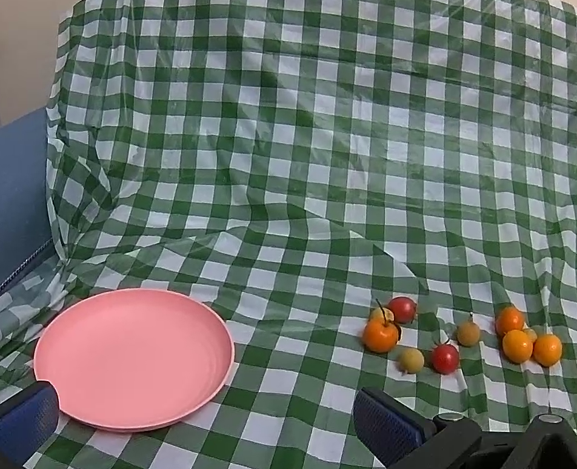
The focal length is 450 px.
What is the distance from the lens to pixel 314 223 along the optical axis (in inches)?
25.91

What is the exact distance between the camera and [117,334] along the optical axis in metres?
0.446

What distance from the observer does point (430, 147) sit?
70.3 centimetres

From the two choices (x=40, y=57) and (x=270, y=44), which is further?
(x=40, y=57)

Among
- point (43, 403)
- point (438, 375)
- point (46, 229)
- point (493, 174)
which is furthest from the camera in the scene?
point (493, 174)

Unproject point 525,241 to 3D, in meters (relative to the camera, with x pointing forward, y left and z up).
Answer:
(0.627, -0.367, -0.002)

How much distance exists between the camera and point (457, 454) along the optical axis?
2.89 inches

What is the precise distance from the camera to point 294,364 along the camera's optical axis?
1.468 feet

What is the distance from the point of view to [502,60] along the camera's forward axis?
26.77 inches

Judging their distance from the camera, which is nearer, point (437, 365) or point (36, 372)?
point (36, 372)

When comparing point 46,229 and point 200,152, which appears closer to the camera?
point 46,229

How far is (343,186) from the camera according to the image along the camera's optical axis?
695 millimetres

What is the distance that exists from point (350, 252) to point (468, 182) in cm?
24.4

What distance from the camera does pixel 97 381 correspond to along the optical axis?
387 millimetres

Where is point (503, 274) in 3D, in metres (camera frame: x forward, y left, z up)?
(0.600, -0.312, -0.050)

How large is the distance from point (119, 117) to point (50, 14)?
0.477 metres

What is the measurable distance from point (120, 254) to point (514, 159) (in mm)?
634

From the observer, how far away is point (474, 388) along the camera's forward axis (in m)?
0.430

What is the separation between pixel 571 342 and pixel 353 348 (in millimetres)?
305

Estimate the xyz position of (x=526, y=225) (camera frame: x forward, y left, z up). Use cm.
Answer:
(64.5, -37.9, 2.3)

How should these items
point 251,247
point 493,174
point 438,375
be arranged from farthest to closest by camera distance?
point 493,174
point 251,247
point 438,375

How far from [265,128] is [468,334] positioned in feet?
1.423

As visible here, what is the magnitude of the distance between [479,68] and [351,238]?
0.381m
